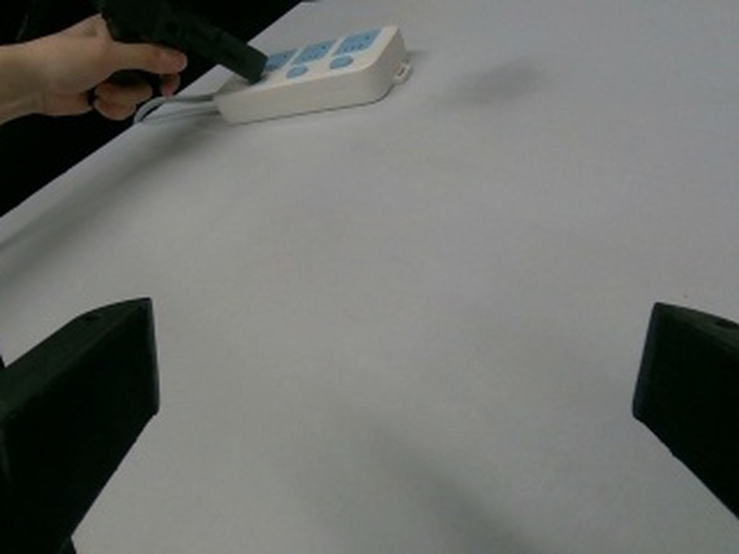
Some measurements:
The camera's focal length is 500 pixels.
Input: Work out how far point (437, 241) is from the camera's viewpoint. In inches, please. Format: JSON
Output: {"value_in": 9.7}
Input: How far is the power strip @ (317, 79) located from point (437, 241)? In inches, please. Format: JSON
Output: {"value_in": 7.6}
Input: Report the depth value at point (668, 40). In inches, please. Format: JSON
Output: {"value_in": 11.2}
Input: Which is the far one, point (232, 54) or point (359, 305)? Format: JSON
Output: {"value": "point (232, 54)"}
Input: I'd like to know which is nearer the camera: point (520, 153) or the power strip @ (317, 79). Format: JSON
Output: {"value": "point (520, 153)"}
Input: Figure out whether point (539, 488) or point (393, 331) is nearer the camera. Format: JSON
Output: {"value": "point (539, 488)"}
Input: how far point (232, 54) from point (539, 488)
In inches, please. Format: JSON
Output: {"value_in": 14.8}
